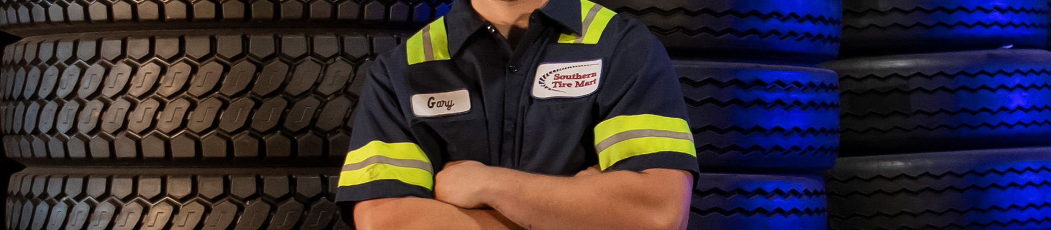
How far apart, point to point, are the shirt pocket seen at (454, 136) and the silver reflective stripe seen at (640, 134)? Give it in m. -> 0.31 m
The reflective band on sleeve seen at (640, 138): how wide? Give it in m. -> 0.06 m
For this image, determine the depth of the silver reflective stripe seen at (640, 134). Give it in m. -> 1.81 m
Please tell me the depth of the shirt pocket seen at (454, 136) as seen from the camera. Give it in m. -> 1.91 m
